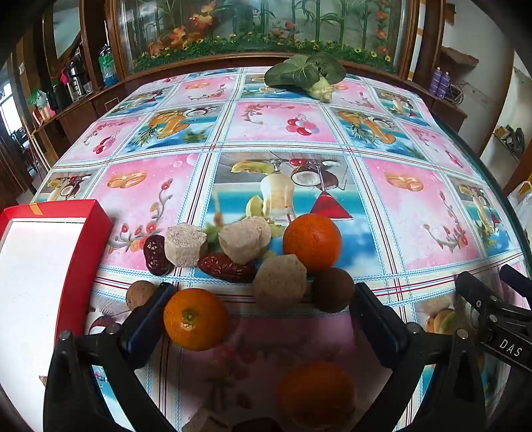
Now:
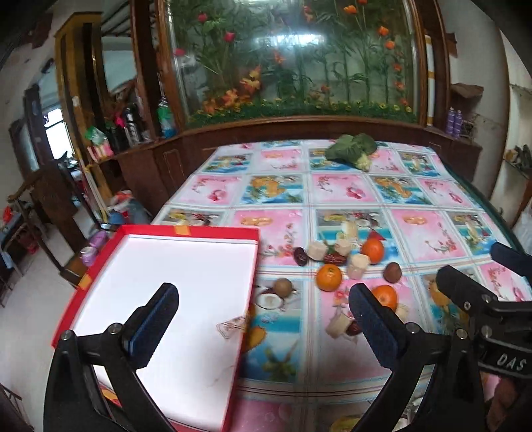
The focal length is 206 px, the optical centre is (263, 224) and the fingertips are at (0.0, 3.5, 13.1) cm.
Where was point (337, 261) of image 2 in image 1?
[225, 273]
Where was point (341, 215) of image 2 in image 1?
[266, 163]
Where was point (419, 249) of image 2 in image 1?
[414, 242]
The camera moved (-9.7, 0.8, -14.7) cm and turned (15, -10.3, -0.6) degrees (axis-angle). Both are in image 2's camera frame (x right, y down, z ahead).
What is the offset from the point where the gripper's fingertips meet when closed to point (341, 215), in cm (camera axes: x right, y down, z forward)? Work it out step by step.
Same point in image 1: (266, 163)
Lens distortion: too large to triangulate
Depth by eye ≈ 33.3 cm
Right of the camera ≈ 13.3 cm
Down from the camera ≈ -1.5 cm
From the fingertips = (right, down, depth) - fingertips = (13.3, -1.5, 33.3) - (0.0, 3.5, 13.1) = (13.3, -5.0, 20.2) cm
Would the fingertips close on that exact spot? no
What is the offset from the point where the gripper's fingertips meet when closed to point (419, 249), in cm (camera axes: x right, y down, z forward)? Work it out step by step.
Same point in image 1: (414, 242)
Lens distortion: too large to triangulate
Depth by eye ≈ 24.8 cm
Right of the camera ≈ 23.9 cm
Down from the camera ≈ 3.8 cm
From the fingertips = (right, down, depth) - fingertips = (23.9, 3.8, 24.8) - (0.0, 3.5, 13.1) = (23.9, 0.3, 11.7) cm
Would the fingertips close on that exact spot? no
